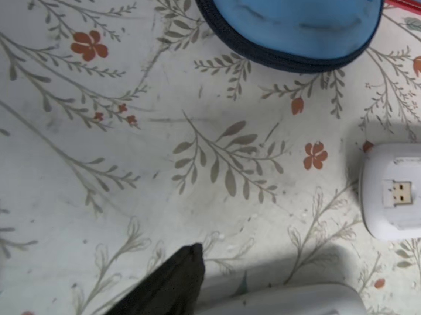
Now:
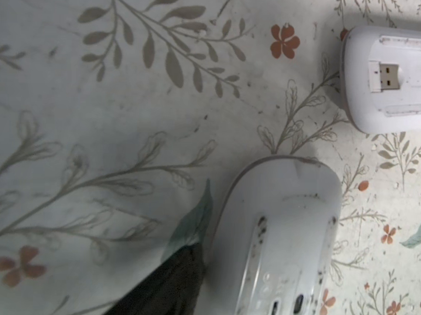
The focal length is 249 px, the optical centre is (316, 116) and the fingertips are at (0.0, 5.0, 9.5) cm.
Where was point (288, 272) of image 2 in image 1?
out of view
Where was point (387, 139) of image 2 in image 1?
[405, 239]
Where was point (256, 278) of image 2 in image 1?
out of view
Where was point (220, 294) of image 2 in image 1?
out of view
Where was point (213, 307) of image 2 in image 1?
out of view
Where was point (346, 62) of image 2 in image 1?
[364, 179]
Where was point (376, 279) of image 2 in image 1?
out of view
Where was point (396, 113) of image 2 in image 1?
[407, 226]
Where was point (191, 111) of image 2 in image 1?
[238, 214]
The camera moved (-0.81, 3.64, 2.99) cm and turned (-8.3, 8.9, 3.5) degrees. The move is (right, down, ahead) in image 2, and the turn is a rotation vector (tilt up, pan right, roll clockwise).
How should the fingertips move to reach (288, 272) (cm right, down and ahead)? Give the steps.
In image 1: out of view, so can't triangulate
Depth by eye ~ 9.6 cm
Right of the camera ~ -1.1 cm
Down from the camera ~ 5.7 cm
Offset = (right, down, depth) - fingertips = (-1.1, 5.7, 9.6) - (0.0, 5.0, 9.5) = (-1.1, 0.7, 0.1) cm
If I closed now, would that point be between the fingertips? yes
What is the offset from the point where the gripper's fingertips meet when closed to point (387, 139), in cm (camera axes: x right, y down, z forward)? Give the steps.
In image 1: (405, 239)
Lens distortion: small, but non-square pixels can throw off triangulation
Depth by eye ~ 15.9 cm
Right of the camera = (x - centre x) * depth / focal length = (387 - 316) * 15.9 / 249 = 4.5 cm
Down from the camera = (y - centre y) * depth / focal length = (139 - 116) * 15.9 / 249 = 1.5 cm
Offset = (right, down, depth) - fingertips = (4.5, 1.5, 15.9) - (0.0, 5.0, 9.5) = (4.5, -3.5, 6.4) cm
If I closed now, would that point be between the fingertips? no
